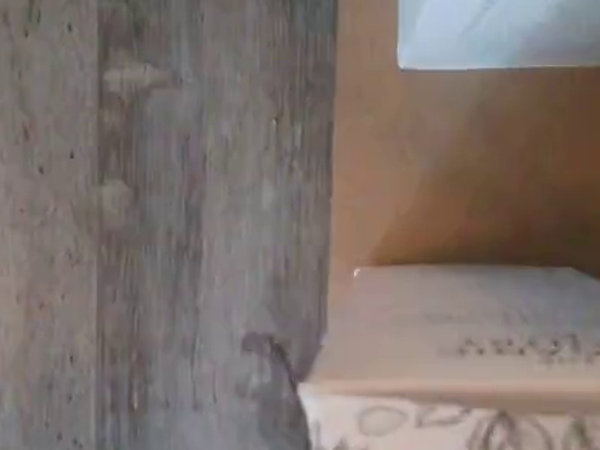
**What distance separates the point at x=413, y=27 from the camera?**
21.7 centimeters

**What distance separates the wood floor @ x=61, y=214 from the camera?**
36.3 centimeters

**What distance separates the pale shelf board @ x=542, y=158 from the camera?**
28.3 centimeters

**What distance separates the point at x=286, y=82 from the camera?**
35.7 centimeters

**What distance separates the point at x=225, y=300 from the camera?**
36.2 centimeters

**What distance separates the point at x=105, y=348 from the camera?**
36.4 centimeters

